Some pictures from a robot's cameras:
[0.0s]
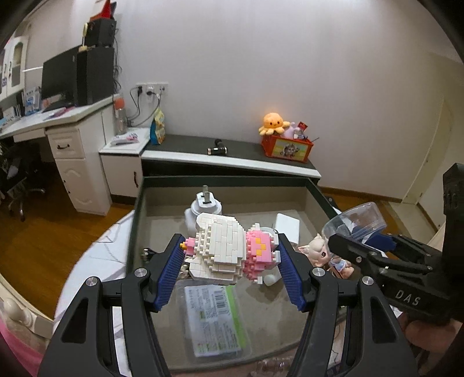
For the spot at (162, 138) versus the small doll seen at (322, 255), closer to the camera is the small doll seen at (322, 255).
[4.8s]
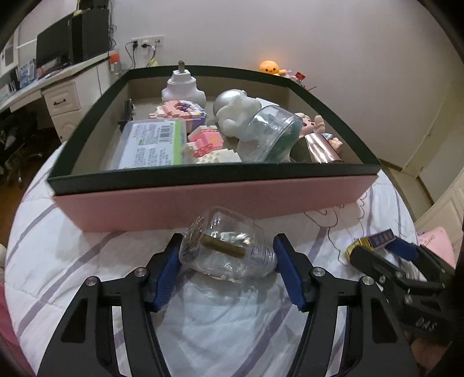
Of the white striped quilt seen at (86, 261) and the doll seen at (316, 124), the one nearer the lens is the white striped quilt.
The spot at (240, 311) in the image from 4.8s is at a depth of 93mm.
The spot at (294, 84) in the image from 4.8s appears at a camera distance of 253mm.
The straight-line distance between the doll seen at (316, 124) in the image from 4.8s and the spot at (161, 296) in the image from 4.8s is 213mm.
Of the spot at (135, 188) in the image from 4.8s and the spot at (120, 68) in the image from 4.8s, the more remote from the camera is the spot at (120, 68) in the image from 4.8s.
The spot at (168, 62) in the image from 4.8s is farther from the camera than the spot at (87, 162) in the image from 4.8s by 864mm.
